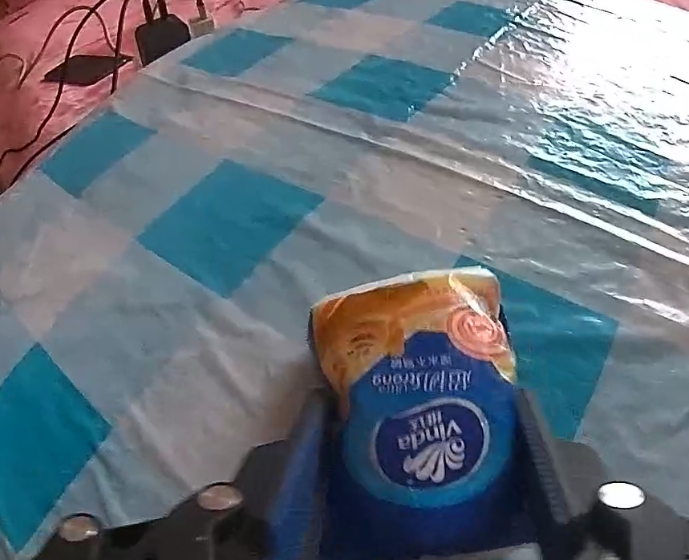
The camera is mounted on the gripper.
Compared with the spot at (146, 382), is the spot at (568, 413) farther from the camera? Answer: no
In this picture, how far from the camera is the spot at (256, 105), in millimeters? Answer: 239
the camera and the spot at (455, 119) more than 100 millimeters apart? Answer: yes
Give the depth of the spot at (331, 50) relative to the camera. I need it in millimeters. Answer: 272
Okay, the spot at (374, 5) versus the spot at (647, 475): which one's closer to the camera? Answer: spot at (647, 475)
